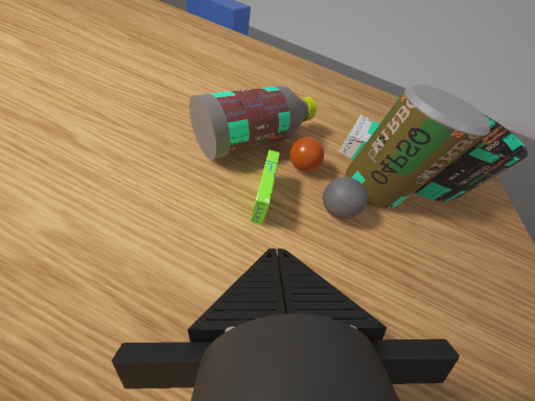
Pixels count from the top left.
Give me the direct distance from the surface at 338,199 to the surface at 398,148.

0.07m

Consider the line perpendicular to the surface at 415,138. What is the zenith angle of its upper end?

90°

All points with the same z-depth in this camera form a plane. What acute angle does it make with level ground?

38°

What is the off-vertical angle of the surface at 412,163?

0°

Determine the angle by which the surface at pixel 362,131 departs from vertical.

90°

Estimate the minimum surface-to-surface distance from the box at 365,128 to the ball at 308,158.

0.05m

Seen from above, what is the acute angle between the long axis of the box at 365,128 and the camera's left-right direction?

60°

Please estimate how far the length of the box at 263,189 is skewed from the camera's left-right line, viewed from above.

80°

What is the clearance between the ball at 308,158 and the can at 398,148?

0.04m

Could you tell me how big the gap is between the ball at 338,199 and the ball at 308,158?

0.03m

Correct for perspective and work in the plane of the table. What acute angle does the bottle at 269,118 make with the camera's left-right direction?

35°

